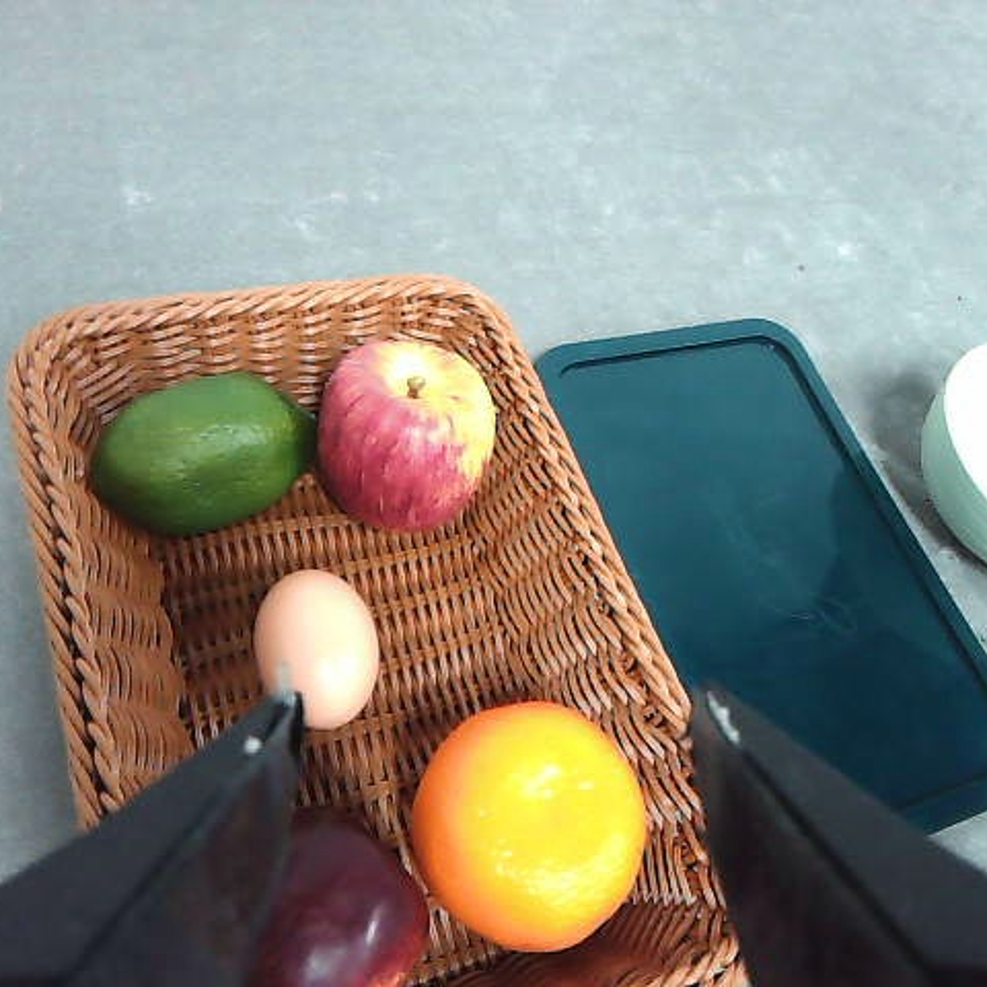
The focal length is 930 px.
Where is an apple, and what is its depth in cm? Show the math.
Pixel: (406, 432)
Edge pixels: (407, 340), (407, 531)
Span in pixels = 531 − 340 = 191 px
True span ≈ 7.7 cm
Depth = focal length × true span ÷ span in pixels = 930 × 7.7 ÷ 191 = 37.5 cm
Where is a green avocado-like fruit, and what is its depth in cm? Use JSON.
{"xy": [204, 449], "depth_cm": 34.3}
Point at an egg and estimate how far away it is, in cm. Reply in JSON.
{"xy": [319, 646], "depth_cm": 32.7}
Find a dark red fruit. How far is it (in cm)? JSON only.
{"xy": [340, 928], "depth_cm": 26.6}
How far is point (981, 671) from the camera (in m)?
0.443
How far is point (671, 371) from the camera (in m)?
0.498
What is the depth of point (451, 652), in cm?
38.0
